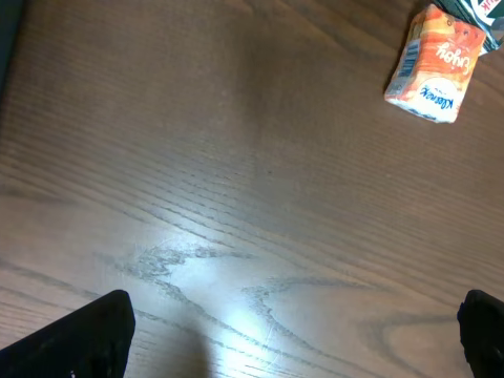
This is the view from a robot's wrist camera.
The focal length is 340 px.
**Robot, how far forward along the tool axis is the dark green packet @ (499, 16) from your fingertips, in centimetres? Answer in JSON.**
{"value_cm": 21.2}

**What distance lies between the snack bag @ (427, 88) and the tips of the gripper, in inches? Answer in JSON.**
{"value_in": 8.4}

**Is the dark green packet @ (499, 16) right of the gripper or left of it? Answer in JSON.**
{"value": "right"}

